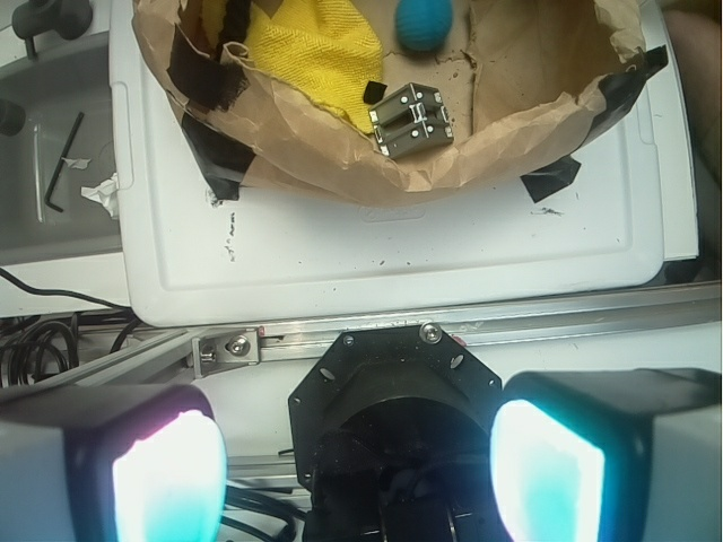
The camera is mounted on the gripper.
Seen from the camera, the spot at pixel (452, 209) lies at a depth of 284 millimeters.
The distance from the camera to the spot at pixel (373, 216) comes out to 287 millimeters.
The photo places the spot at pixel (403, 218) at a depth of 285 millimeters.
